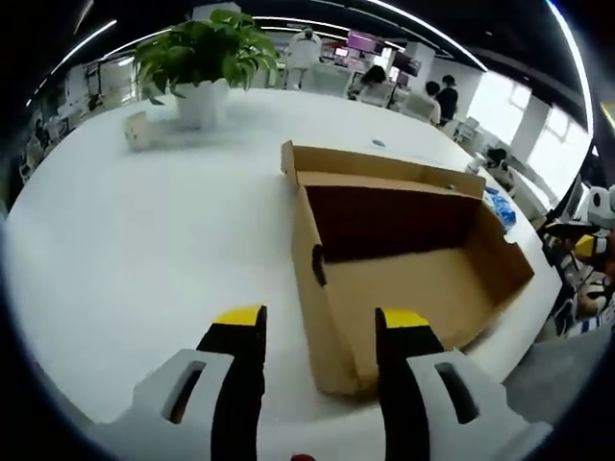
spatial distance the point at column 372, row 60 to the white counter located at column 144, row 251	410.3 centimetres
the white counter located at column 144, row 251 z-depth	18.3 centimetres
depth at the point at column 372, row 60	266.7 centimetres
camera range to the point at column 454, row 326	18.7 centimetres
distance from camera to the point at column 231, row 234	22.8 centimetres
line length the point at column 231, row 234 to the point at column 454, row 326	29.4 centimetres
foreground pick, the point at column 205, row 127 vs the point at column 426, row 231	the point at column 426, row 231
the point at column 190, row 167 or the point at column 243, row 110 farther away	the point at column 243, row 110
